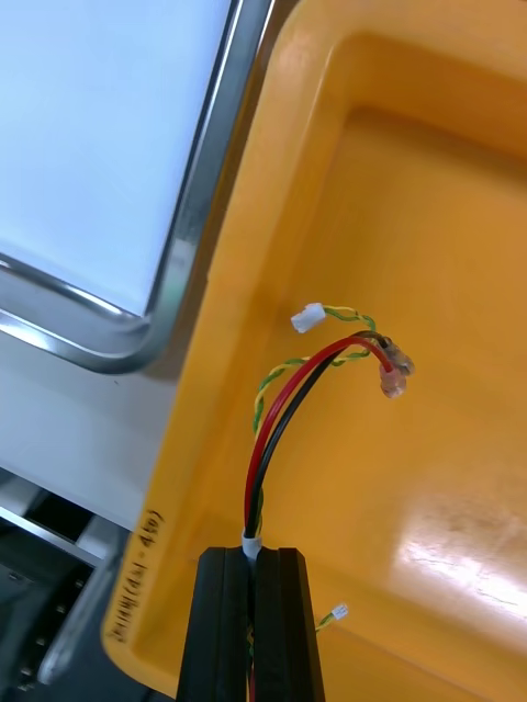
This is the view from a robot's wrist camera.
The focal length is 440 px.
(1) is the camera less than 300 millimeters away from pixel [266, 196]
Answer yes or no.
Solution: Yes.
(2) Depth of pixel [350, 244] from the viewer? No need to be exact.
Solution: 19 centimeters.
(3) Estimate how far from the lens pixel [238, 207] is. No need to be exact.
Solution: 13 centimeters.
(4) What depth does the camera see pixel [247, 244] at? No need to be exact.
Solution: 14 centimeters.
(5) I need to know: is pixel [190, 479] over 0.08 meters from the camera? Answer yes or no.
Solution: Yes.
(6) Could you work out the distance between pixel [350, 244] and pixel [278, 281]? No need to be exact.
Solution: 4 centimeters.
